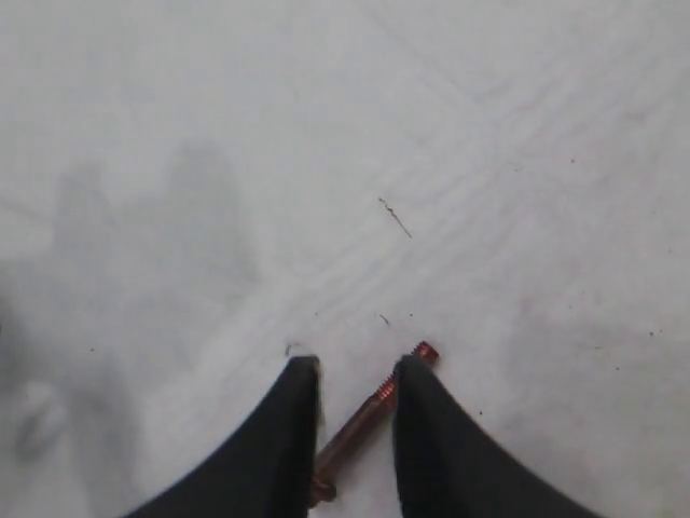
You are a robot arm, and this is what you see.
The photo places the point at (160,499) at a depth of six centimetres.
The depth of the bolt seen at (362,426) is twenty centimetres.
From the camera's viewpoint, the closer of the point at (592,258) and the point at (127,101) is the point at (592,258).
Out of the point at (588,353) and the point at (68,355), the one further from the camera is the point at (68,355).
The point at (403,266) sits twenty-one centimetres from the camera.
